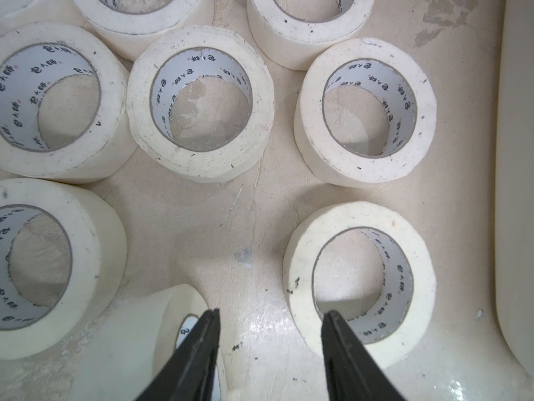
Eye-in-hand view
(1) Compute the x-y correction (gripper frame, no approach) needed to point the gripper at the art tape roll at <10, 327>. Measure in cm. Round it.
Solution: In the gripper's own frame, pointing the fingers straight at the art tape roll at <10, 327> calls for a shift of 18 cm left and 6 cm down.
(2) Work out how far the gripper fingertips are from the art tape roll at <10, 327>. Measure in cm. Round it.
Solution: The art tape roll at <10, 327> is located 19 cm from the end effector's fingertips.
